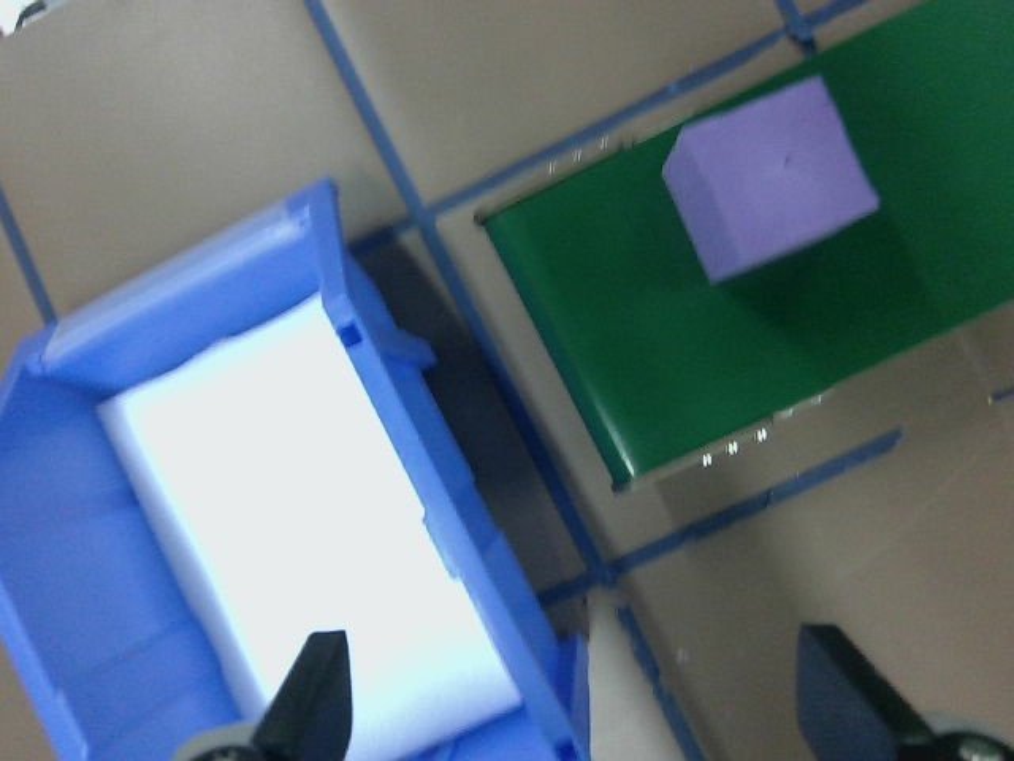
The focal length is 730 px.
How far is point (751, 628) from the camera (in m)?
0.408
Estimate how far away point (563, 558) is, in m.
0.419
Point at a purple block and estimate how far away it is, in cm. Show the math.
Location: (766, 178)
Opposite edges: (735, 108), (798, 249)
Span in pixels = √((798 − 735)² + (249 − 108)²) = 154 px
Physical span ≈ 6.6 cm
Depth = focal length × physical span ÷ span in pixels = 730 × 6.6 ÷ 154 = 31.3 cm
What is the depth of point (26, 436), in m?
0.360
